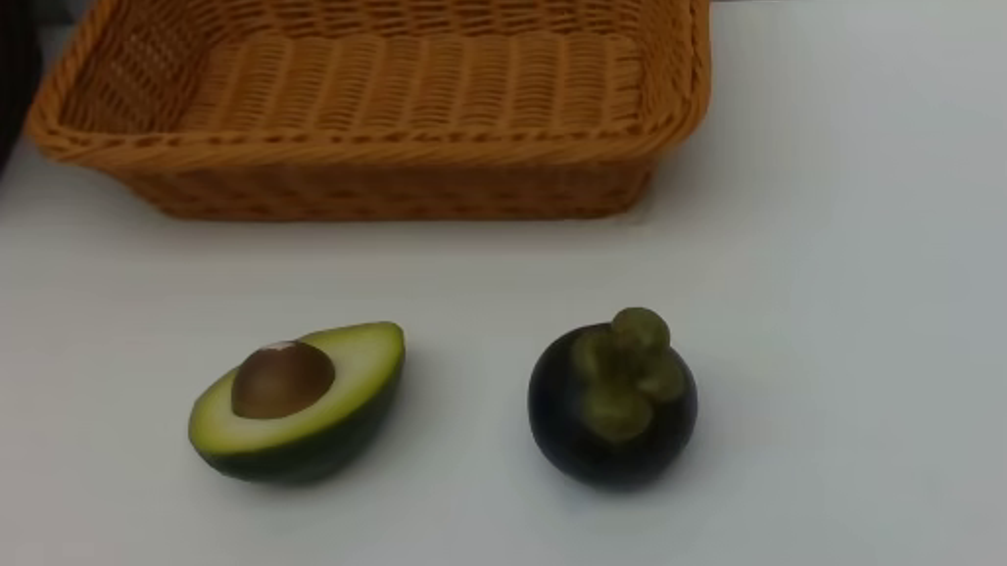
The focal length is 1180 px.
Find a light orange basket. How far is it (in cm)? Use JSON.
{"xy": [384, 67], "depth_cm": 65.5}
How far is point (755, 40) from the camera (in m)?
0.660
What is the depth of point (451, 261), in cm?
54.9
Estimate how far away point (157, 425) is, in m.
0.490
